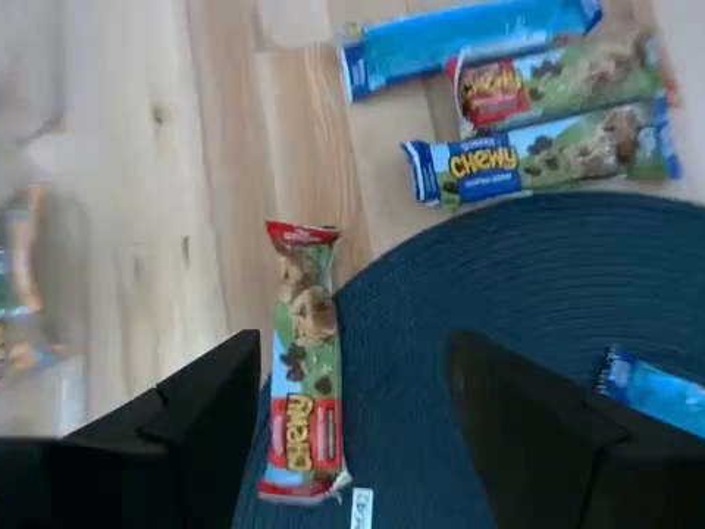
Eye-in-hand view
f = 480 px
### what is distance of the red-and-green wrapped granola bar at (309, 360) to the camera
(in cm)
I'd say 21.4 cm.

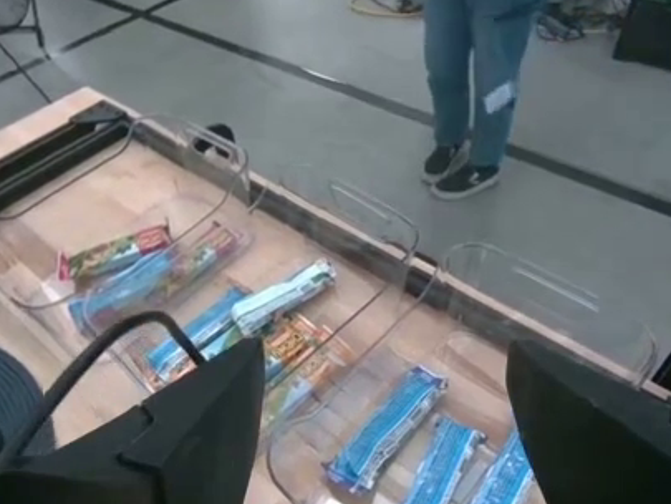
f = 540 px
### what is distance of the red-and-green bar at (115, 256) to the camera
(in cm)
I'd say 59.0 cm.

